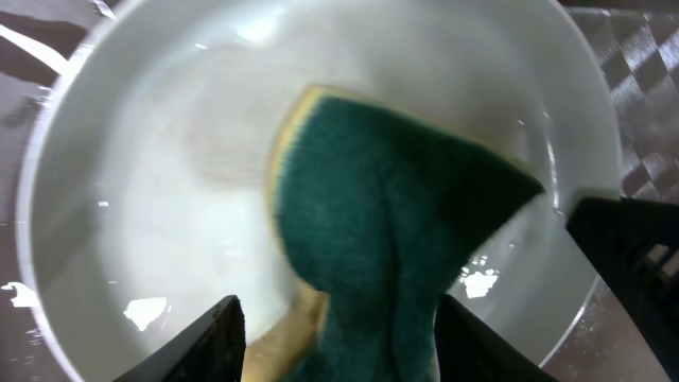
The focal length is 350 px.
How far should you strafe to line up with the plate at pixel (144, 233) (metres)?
Probably 0.063 m left.
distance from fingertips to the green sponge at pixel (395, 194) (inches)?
The green sponge at pixel (395, 194) is 1.8 in away.
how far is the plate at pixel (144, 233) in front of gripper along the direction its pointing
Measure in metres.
Something like 0.024 m.
